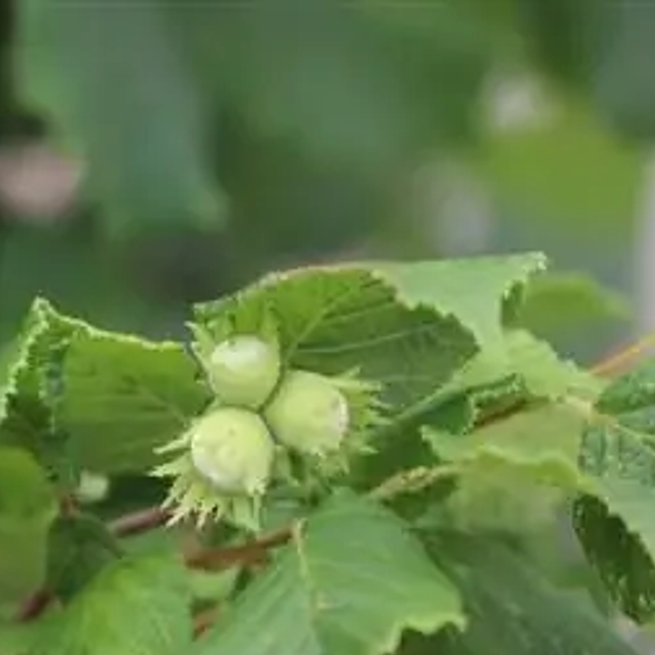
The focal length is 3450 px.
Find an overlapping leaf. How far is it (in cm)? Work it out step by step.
Location: (381, 317)
Opposite edges: (200, 322), (542, 267)
Span in the image = sqrt((542 - 200)^2 + (322 - 267)^2) = 346 px
True span: about 6.1 cm
Depth = focal length * true span / span in the image = 3450 * 6.1 / 346 = 60.8 cm
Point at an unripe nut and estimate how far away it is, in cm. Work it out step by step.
Location: (309, 412)
Opposite edges: (280, 381), (340, 446)
Span in the image = sqrt((340 - 280)^2 + (446 - 381)^2) = 88 px
True span: about 1.5 cm
Depth = focal length * true span / span in the image = 3450 * 1.5 / 88 = 58.8 cm
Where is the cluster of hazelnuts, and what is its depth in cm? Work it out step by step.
Location: (260, 428)
Opposite edges: (169, 495), (353, 376)
Span in the image = sqrt((353 - 169)^2 + (495 - 376)^2) = 219 px
True span: about 3.8 cm
Depth = focal length * true span / span in the image = 3450 * 3.8 / 219 = 59.9 cm
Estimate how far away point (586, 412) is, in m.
0.623
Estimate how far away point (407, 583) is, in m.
0.581
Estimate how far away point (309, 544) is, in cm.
59.3
